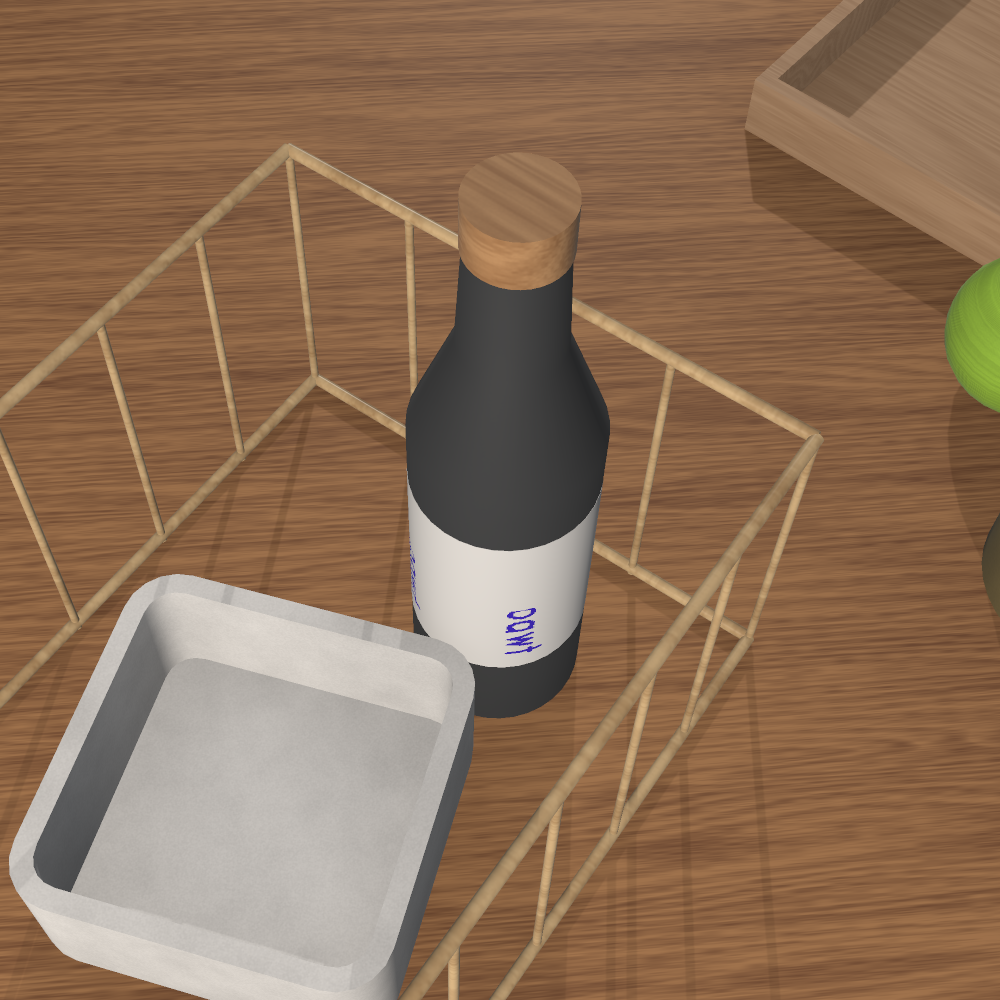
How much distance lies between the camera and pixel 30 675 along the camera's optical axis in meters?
0.55

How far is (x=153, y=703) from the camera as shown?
0.55m

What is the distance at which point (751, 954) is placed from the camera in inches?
19.99

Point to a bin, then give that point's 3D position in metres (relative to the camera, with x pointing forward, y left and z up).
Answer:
[250,798], at (0.529, 0.085, -0.102)

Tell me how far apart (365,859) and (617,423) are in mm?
207

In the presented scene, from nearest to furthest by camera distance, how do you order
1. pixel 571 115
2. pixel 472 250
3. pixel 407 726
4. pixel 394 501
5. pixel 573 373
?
pixel 472 250, pixel 573 373, pixel 407 726, pixel 394 501, pixel 571 115

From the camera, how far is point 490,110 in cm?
72.1

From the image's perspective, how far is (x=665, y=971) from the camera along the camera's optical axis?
1.653 ft

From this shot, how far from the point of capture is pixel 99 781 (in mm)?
511

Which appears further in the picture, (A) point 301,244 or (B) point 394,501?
(B) point 394,501

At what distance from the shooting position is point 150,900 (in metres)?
0.51

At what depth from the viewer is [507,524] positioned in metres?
0.44

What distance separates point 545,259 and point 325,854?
24.0 cm

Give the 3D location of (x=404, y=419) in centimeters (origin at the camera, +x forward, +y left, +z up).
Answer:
(62.2, 3.8, 3.2)

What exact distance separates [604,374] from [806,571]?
0.12 meters

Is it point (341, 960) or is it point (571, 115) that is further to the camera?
point (571, 115)

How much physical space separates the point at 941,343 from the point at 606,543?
17.7 centimetres

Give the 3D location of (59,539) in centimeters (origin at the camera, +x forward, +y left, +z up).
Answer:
(58.7, 16.7, -1.5)
